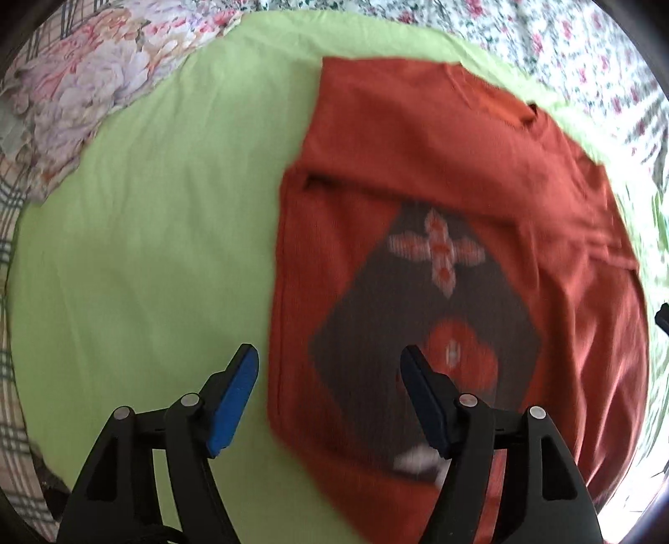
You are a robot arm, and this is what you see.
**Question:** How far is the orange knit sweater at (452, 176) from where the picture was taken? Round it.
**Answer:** 20 cm

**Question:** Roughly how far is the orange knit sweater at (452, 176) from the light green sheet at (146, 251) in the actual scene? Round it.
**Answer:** 26 cm

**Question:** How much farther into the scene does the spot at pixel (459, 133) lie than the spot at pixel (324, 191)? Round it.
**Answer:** 4 cm

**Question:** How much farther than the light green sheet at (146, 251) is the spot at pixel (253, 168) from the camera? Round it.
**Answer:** 3 cm

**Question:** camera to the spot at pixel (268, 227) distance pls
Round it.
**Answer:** 17 cm

